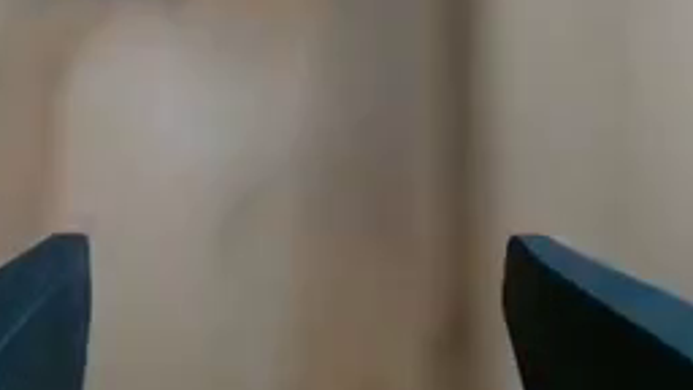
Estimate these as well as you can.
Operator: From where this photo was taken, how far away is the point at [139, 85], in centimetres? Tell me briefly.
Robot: About 37 centimetres.
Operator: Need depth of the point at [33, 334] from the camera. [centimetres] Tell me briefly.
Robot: Roughly 8 centimetres from the viewpoint.
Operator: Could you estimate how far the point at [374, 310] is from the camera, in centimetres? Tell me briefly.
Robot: Somewhere near 38 centimetres.
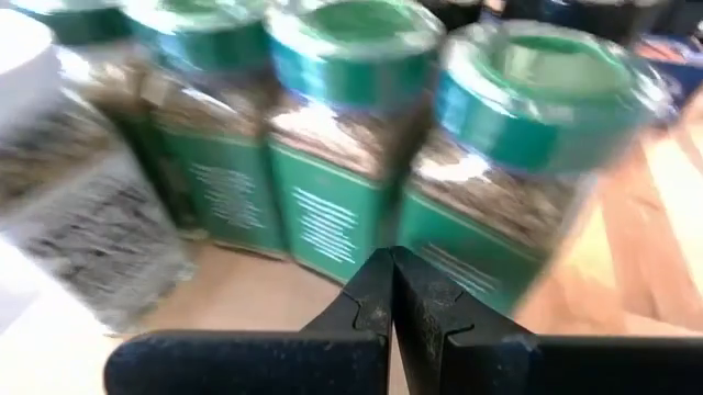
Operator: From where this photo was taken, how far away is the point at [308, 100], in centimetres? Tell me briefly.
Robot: About 9 centimetres.
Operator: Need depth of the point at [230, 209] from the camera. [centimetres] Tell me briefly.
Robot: Roughly 14 centimetres from the viewpoint.
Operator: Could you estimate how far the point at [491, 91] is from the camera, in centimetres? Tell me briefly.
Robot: Somewhere near 7 centimetres.
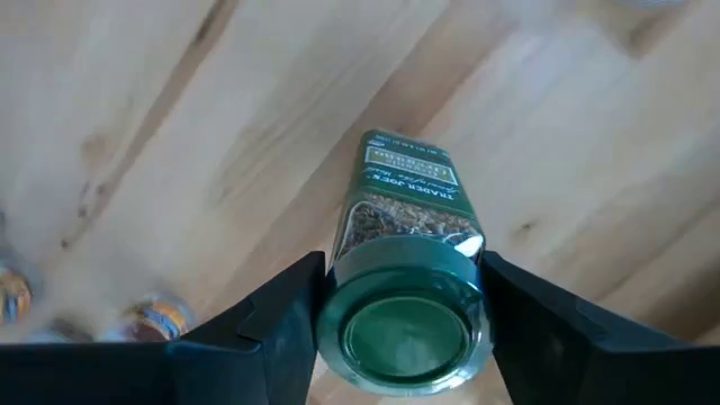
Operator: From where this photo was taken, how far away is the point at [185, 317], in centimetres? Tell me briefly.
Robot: About 22 centimetres.
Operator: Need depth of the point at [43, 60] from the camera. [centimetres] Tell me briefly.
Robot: Roughly 18 centimetres from the viewpoint.
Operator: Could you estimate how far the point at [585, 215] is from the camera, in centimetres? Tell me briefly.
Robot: Somewhere near 20 centimetres.
